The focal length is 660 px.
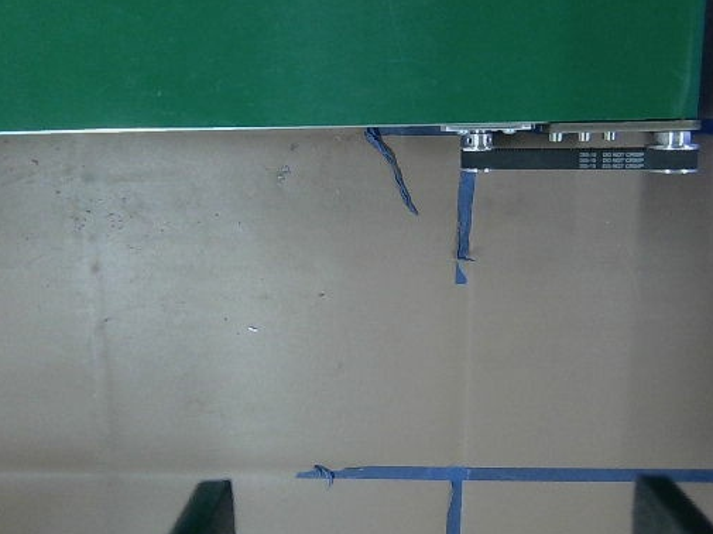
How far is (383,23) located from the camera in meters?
0.33

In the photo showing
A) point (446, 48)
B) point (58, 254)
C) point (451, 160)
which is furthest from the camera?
point (58, 254)

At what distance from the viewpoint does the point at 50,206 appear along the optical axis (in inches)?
17.14

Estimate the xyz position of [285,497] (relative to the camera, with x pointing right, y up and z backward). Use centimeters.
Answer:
(-5.0, -16.5, -47.4)

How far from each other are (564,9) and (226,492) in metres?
0.29

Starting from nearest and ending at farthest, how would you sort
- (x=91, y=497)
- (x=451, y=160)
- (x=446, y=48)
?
(x=446, y=48)
(x=451, y=160)
(x=91, y=497)

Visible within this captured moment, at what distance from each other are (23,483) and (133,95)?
1.007ft

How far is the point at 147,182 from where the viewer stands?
0.43 metres

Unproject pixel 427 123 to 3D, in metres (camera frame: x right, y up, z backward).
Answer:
(0.037, 0.075, -0.339)

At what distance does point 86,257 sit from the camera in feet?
1.45

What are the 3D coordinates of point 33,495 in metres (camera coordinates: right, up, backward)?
(-0.233, -0.165, -0.484)

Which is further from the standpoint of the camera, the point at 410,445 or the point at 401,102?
the point at 410,445

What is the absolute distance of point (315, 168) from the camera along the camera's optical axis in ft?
1.38

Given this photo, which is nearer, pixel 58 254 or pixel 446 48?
pixel 446 48

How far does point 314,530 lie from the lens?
479 mm

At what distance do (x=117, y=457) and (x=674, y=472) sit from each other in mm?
392

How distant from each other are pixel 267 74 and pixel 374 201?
117 millimetres

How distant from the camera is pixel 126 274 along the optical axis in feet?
1.45

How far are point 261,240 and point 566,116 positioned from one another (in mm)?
206

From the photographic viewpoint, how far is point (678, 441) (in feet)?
1.47

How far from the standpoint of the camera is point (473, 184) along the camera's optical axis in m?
0.42

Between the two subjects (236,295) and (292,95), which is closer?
(292,95)

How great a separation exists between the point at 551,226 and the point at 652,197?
6.6 cm
